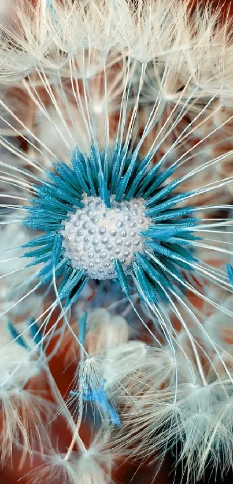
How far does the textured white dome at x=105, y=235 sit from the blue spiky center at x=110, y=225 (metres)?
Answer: 0.001 m
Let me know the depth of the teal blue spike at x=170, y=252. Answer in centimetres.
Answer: 6.9 cm
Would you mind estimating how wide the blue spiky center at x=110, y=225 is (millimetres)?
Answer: 13 mm
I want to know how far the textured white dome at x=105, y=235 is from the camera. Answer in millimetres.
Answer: 68 mm
